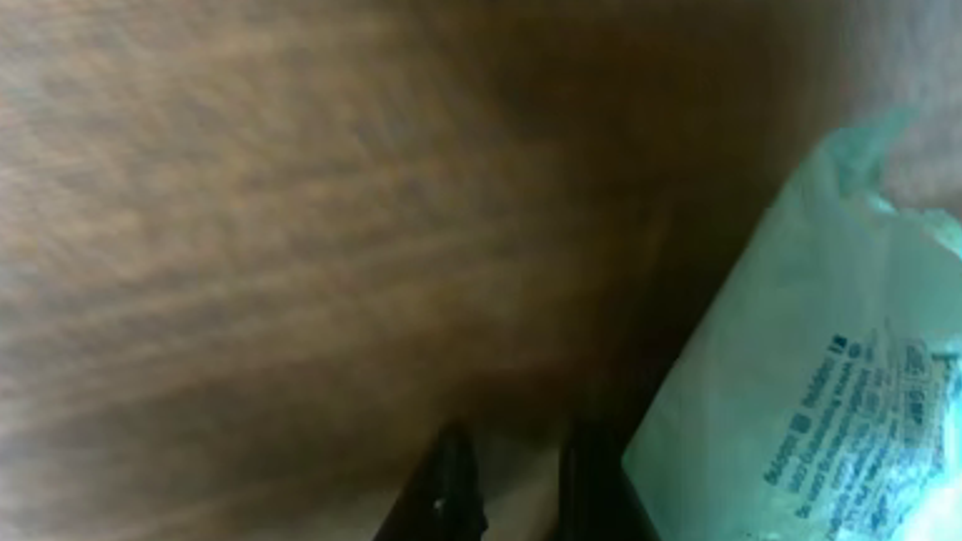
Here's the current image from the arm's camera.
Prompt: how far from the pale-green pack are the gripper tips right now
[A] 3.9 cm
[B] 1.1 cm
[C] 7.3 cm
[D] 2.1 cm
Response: [A]

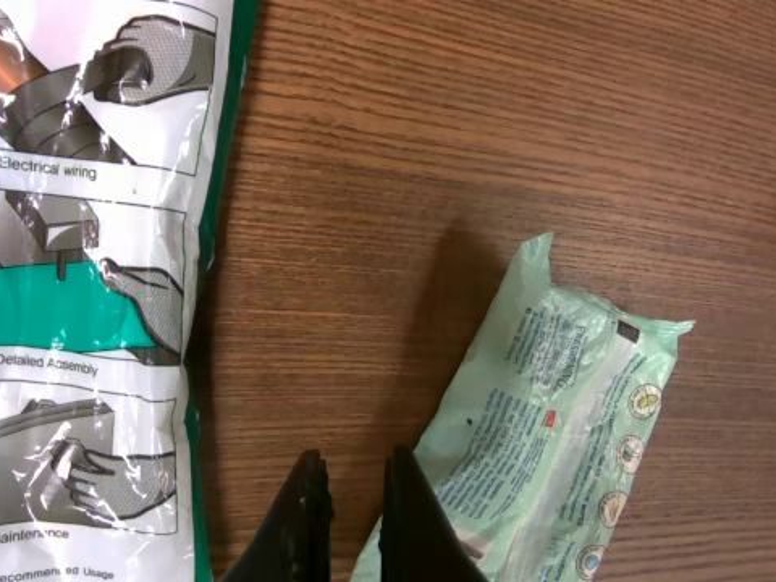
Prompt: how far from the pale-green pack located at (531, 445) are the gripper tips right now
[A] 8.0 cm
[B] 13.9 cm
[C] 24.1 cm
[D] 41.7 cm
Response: [A]

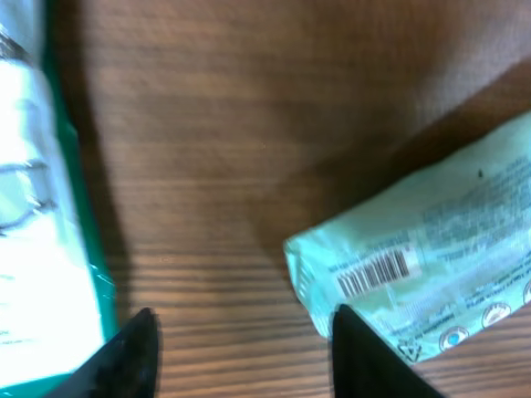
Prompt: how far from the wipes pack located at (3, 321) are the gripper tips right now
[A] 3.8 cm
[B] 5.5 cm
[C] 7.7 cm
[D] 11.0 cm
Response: [C]

